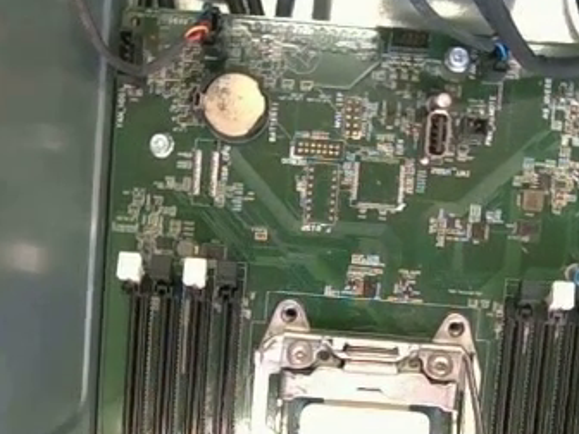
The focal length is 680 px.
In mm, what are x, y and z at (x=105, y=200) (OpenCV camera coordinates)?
(-61, -5, 235)

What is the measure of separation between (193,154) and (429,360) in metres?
0.104

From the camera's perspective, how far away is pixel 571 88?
0.225 metres

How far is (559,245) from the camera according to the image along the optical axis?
0.223 metres

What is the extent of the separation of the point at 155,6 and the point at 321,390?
14.5cm

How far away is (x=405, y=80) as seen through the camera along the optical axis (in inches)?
9.03

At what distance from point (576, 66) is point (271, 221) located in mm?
109

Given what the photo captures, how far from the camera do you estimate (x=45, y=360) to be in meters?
0.196

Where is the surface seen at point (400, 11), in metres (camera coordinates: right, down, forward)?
(0.039, -0.071, 0.244)

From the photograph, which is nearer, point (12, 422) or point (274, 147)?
point (12, 422)

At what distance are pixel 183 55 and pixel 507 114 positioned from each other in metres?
0.109

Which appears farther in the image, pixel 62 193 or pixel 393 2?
pixel 393 2

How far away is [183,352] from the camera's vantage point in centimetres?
22.9

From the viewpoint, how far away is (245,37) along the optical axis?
23.4 centimetres

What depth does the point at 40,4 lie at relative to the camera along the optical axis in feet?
0.610

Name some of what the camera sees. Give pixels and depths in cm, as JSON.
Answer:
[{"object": "green motherboard", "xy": [373, 247], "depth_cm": 22.8}]

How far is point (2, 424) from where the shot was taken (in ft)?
0.565

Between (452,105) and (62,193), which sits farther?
(452,105)
